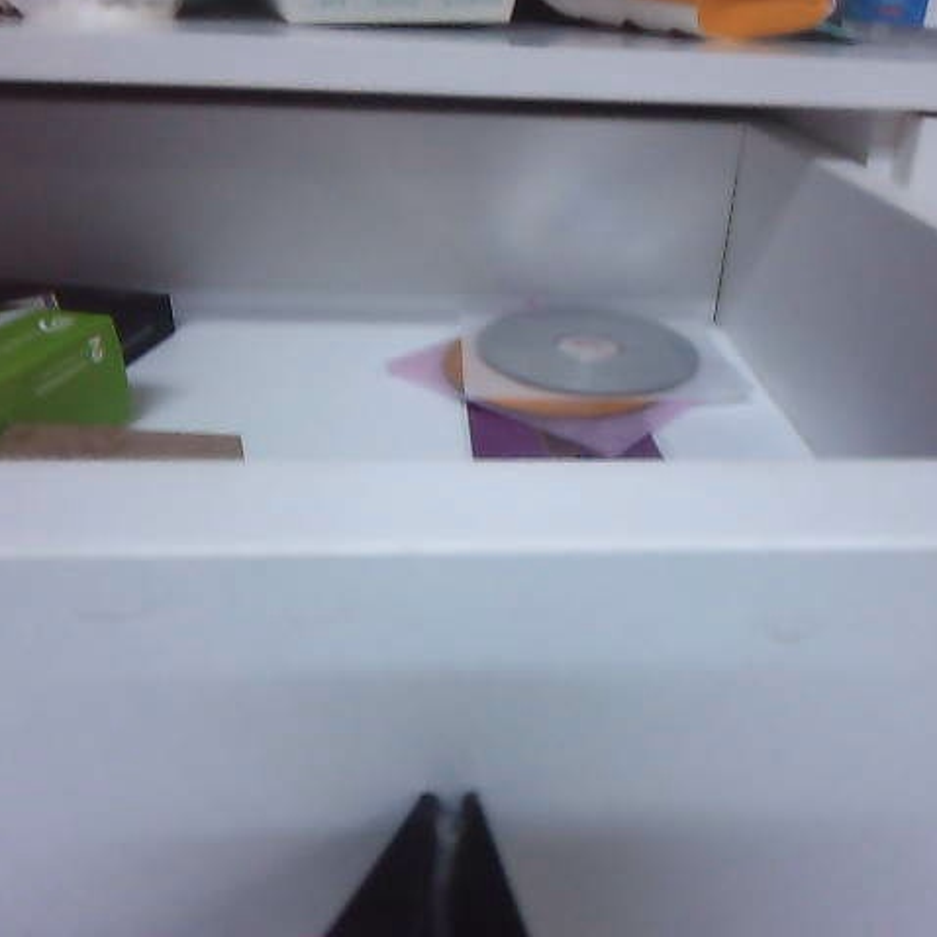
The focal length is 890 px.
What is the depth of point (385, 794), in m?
0.094
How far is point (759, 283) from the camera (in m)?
0.453
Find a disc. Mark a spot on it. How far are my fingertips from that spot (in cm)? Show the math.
Where the fingertips would meet: at (447, 825), depth ≈ 9.5 cm
Disc: at (553, 349), depth ≈ 45.8 cm
Ahead = object depth − fingertip depth = 45.8 − 9.5 = 36.3 cm
Right of the fingertips ≈ 1.9 cm
Down from the fingertips ≈ -9.9 cm
Distance = √(ahead² + right² + down²) = √(36.3² + 1.9² + (-9.9)²) = 37.7 cm
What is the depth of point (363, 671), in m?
0.086
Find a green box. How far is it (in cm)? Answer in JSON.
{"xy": [28, 363], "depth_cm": 32.2}
